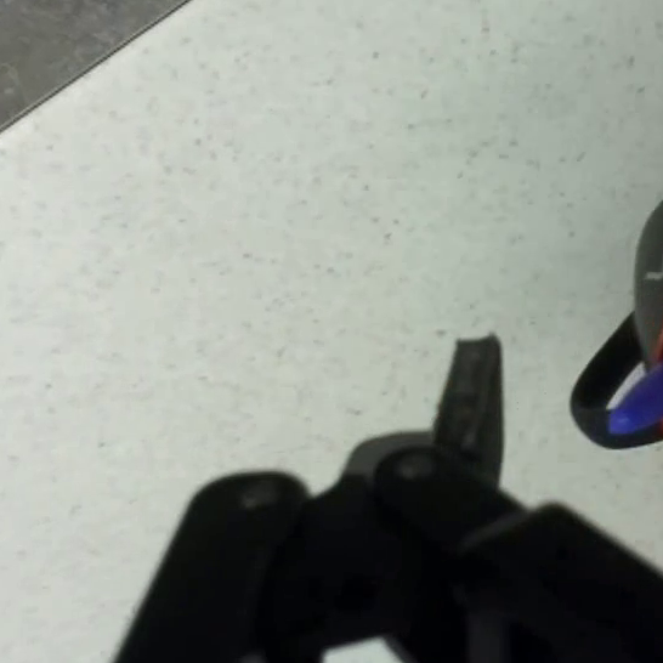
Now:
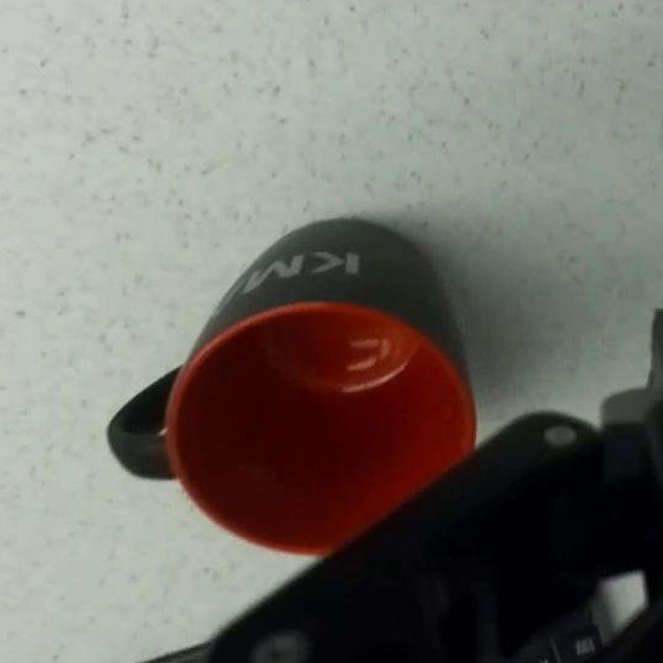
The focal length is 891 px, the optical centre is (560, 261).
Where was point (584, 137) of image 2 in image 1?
out of view
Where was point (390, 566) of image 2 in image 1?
on the gripper
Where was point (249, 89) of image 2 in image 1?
[605, 67]
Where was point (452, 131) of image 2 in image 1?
out of view
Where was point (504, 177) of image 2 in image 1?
out of view
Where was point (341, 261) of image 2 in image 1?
out of view
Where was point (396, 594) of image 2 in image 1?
on the gripper
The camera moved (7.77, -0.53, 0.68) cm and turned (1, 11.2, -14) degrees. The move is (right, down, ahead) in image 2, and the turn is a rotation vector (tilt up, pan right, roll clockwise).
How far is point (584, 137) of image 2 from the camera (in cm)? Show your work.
Same point in image 1: out of view, so can't triangulate
Estimated depth ≈ 33.3 cm
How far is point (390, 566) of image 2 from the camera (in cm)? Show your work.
Same point in image 1: it moves with the camera, so can't triangulate
Estimated depth ≈ 9.6 cm
